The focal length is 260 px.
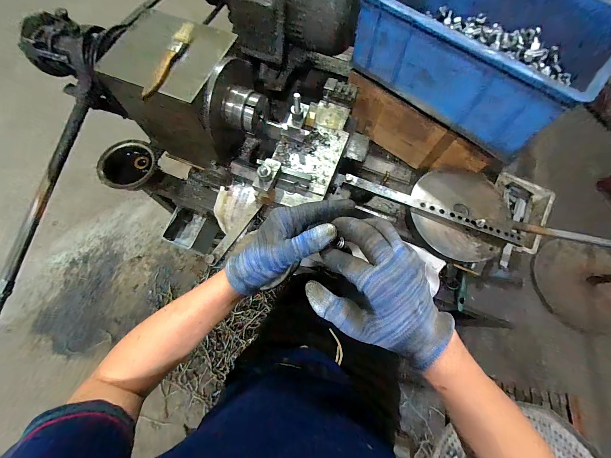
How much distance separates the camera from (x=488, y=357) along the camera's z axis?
1176 mm

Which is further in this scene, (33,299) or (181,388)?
(33,299)

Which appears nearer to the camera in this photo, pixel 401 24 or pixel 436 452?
pixel 401 24

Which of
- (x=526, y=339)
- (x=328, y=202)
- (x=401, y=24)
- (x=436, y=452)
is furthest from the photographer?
(x=526, y=339)

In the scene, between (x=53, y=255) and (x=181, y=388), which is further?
(x=53, y=255)

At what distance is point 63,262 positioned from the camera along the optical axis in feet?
4.40

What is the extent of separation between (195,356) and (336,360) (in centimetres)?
90.3

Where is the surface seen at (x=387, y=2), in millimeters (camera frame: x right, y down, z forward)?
(136, -376, 436)

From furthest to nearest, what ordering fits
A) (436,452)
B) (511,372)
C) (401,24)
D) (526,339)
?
(526,339) → (511,372) → (436,452) → (401,24)

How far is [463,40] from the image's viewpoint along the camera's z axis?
0.40m

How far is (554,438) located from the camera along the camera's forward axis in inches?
21.39

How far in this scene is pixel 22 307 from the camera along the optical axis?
126.1 cm

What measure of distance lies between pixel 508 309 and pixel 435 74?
4.244 feet

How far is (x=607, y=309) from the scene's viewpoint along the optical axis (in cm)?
122.6

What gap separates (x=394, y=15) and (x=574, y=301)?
1.59 metres

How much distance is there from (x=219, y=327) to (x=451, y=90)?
118.8 cm

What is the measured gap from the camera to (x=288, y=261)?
0.829 feet

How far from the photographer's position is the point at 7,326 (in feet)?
3.82

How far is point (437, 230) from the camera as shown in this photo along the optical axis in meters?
0.48

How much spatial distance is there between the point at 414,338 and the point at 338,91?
1.658ft

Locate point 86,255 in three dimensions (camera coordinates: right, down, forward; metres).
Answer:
(-1.145, 0.140, 1.370)

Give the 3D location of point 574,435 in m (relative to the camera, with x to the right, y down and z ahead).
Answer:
(0.549, 0.422, 0.536)

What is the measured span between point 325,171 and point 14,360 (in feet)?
5.56
